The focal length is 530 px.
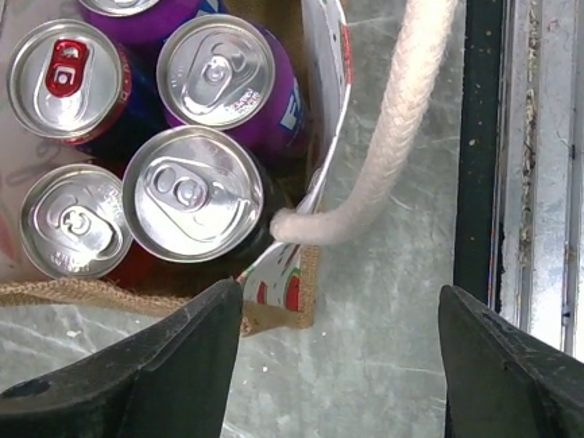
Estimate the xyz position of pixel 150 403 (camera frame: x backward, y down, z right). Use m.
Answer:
(-0.082, 0.028, -0.021)

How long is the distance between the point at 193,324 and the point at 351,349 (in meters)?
0.242

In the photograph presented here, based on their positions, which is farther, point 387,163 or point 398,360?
point 398,360

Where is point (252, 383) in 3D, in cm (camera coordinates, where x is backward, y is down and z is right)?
(-34.3, 10.6, -2.5)

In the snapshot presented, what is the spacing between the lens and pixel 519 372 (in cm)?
8.1

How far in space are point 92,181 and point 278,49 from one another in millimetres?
103

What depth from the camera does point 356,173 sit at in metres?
0.347

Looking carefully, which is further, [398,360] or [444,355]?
[398,360]

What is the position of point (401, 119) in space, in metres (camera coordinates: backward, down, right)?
(-0.109, -0.021, 0.023)

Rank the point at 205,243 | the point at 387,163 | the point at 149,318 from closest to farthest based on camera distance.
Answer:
the point at 387,163, the point at 205,243, the point at 149,318

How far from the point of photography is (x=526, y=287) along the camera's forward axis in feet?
1.071

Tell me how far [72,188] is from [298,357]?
0.569 ft

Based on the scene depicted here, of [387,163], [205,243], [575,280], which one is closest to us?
[387,163]

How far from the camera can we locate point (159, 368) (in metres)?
0.087

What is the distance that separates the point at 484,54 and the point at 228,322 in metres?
0.307

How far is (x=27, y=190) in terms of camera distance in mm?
267

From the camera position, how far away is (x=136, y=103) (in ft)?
0.796

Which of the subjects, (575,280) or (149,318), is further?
(149,318)

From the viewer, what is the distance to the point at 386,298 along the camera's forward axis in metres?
0.336

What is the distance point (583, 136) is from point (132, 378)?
13.25 inches

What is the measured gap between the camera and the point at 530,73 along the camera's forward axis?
1.116ft

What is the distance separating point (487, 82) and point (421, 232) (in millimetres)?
118

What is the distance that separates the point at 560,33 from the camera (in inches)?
13.30
